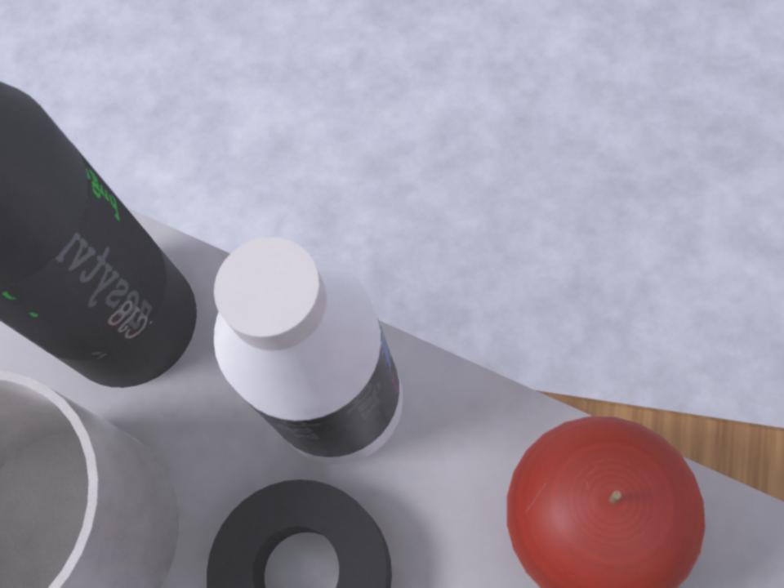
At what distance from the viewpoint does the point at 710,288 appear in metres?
1.272

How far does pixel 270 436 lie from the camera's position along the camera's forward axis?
382 mm

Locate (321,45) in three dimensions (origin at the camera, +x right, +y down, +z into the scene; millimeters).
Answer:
(-111, -390, 1479)

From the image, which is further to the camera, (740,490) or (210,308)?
(210,308)

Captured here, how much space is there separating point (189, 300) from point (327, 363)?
5.16 inches

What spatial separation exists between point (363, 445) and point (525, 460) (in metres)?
0.066

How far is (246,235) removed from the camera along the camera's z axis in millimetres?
1375

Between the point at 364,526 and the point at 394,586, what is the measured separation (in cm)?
2.9

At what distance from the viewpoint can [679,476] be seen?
1.009 ft

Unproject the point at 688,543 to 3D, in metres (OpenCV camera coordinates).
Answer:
(0.095, 0.080, 0.303)

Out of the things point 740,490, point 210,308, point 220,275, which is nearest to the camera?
point 220,275

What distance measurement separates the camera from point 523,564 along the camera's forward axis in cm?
32.1

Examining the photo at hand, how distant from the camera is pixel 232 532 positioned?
351 mm

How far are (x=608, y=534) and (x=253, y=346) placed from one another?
0.414ft

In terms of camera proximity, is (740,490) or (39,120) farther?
(740,490)

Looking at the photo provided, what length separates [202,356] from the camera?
0.398 metres

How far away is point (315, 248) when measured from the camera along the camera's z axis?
1355 millimetres

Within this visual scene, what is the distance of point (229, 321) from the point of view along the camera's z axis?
262 millimetres

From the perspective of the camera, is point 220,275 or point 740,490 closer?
point 220,275

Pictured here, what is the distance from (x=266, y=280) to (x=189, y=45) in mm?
1332

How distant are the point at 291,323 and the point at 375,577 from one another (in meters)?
0.125

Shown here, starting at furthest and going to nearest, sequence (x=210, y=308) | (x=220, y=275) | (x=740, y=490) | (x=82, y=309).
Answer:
1. (x=210, y=308)
2. (x=740, y=490)
3. (x=82, y=309)
4. (x=220, y=275)

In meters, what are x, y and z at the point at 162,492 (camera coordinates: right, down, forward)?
(-0.088, 0.076, 0.361)
